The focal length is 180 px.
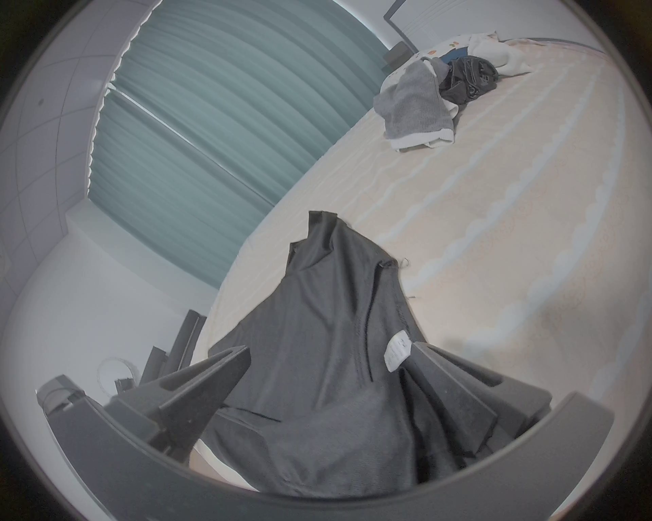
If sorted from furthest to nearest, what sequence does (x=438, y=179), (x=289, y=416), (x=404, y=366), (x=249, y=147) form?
(x=249, y=147) > (x=438, y=179) > (x=289, y=416) > (x=404, y=366)

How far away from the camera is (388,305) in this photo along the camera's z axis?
0.504 ft

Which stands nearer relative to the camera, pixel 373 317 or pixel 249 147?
pixel 373 317

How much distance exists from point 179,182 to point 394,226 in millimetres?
2083

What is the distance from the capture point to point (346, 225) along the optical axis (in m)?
0.286

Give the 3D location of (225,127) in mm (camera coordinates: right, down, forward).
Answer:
(-845, -1125, 1137)

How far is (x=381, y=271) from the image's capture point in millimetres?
179

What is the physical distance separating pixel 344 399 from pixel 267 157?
1.684 m

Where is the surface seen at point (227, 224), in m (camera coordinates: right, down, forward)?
(-1.077, -0.392, 1.756)

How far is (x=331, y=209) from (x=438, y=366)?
37.1 centimetres

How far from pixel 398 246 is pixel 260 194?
1669mm

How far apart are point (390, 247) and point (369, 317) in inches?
3.35

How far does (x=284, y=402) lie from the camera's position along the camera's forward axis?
6.77 inches

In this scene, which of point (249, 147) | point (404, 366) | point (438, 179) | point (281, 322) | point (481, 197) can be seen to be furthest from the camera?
point (249, 147)

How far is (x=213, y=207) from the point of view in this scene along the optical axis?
63.16 inches

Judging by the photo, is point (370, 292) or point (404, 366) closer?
point (404, 366)

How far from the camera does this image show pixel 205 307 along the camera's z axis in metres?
2.109

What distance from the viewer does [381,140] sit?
0.421 meters

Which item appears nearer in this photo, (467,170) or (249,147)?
(467,170)

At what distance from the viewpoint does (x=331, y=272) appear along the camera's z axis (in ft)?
0.801

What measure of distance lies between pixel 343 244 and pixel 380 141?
1.215 ft

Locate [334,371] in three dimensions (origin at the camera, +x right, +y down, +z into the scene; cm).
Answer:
(0.8, 10.7, 15.2)

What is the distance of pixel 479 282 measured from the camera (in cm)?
10.6
